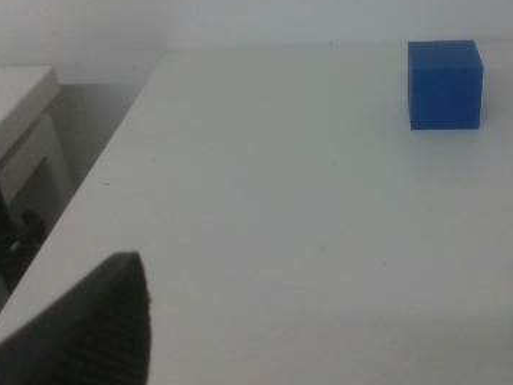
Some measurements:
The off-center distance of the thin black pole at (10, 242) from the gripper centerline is 8.8 inches left.
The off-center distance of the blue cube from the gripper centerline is 3.4 inches right.
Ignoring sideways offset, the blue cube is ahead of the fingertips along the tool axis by 13.5 inches.
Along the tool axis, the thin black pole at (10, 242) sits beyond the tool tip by 12.1 inches.
